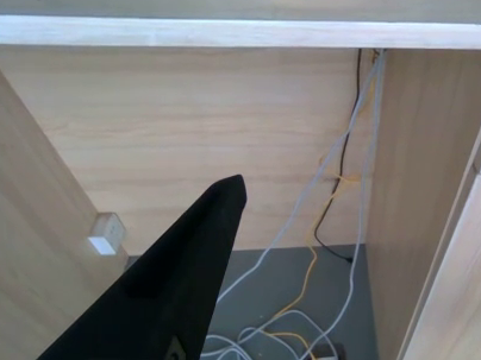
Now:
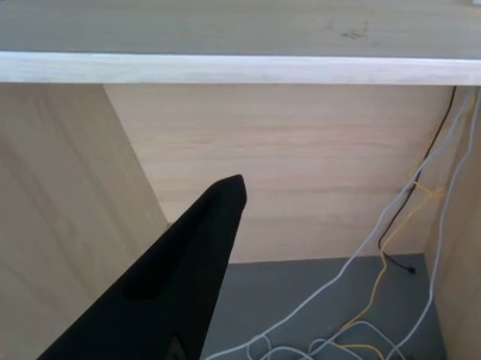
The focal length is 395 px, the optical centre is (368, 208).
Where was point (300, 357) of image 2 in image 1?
[228, 345]
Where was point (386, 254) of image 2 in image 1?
[323, 245]
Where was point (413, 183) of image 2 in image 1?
[339, 171]
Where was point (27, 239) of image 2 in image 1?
out of view
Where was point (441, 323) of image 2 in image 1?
[374, 312]
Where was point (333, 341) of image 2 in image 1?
[263, 330]
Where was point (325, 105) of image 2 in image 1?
[233, 91]
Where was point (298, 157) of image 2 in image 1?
[216, 145]
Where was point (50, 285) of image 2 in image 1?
out of view
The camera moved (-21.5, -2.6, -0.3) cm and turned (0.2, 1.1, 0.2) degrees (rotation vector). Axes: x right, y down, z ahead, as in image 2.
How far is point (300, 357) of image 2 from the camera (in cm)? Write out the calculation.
In image 1: (228, 345)
Lens distortion: small
Corrected for the turn = (228, 345) rotated by (-0.2, -1.1, -0.2) degrees = (220, 348)
Parallax in x = 220 - 300 = -80 px
Pixels from centre = 220 - 368 = -148 px
Depth = (focal length * move right - pixels from centre * move ahead) / parallax = (395 * (-21.5) - (-148) * (-0.3)) / (-80) = (-8492.5 - 44.4) / (-80) = -8536.9 / (-80) = 106.7 cm
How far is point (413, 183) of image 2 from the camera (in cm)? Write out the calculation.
In image 1: (339, 171)
Lens distortion: small
Corrected for the turn = (339, 171) rotated by (-0.2, -1.1, -0.2) degrees = (331, 172)
Parallax in x = 331 - 413 = -82 px
Pixels from centre = 331 - 368 = -37 px
Depth = (focal length * move right - pixels from centre * move ahead) / parallax = (395 * (-21.5) - (-37) * (-0.3)) / (-82) = (-8492.5 - 11.1) / (-82) = -8503.6 / (-82) = 103.7 cm
